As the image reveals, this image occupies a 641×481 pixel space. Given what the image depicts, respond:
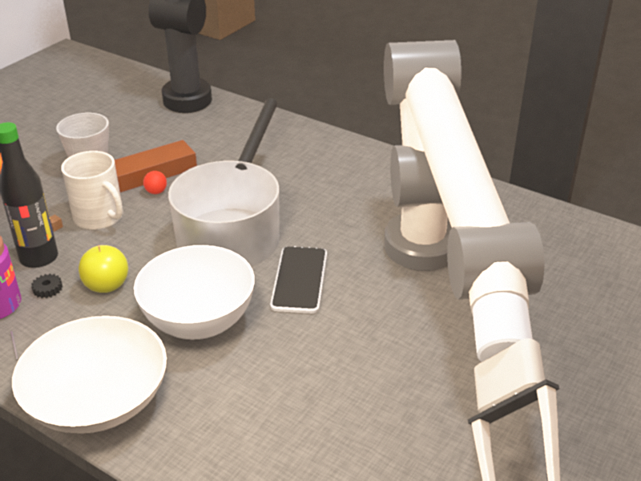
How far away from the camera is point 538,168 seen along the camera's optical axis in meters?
2.453

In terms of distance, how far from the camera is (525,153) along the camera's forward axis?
2.452 m

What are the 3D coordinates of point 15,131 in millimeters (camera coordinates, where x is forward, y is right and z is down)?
(1202, -430, -154)

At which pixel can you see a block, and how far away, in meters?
(152, 161), 1.498 meters

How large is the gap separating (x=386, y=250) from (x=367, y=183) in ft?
0.667

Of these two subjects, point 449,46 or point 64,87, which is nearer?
point 449,46

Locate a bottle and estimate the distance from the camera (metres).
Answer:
(25, 203), 1.247 metres

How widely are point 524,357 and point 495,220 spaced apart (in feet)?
0.659

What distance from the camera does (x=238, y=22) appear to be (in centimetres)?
366.7

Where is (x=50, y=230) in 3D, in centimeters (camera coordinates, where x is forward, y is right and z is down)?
(130.8, -41.3, -1.5)

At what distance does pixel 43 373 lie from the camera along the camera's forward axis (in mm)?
1112

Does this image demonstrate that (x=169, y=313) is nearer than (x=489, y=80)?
Yes

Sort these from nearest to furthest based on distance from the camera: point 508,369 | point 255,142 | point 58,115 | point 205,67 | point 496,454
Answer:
1. point 508,369
2. point 496,454
3. point 255,142
4. point 58,115
5. point 205,67

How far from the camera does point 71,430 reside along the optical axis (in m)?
1.008

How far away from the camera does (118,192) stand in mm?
1400

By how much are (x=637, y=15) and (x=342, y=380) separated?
127.10 inches

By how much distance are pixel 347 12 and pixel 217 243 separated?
2.778m

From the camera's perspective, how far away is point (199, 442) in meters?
1.049

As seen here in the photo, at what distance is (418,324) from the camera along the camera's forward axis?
1214mm
